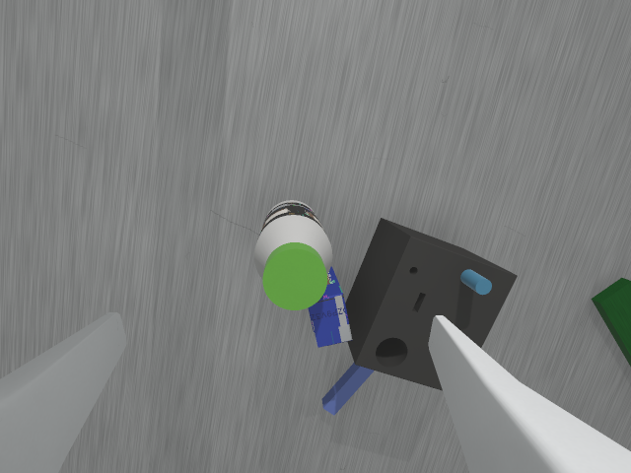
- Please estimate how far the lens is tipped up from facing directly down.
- 13 deg
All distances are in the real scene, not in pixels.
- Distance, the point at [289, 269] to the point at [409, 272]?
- 0.098 m
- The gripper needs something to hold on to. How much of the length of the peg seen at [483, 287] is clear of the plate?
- 0.019 m
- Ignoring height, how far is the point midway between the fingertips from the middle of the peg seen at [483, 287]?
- 0.123 m
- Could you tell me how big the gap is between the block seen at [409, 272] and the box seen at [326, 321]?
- 0.004 m
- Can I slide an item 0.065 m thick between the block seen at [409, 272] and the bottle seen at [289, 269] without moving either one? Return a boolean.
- false
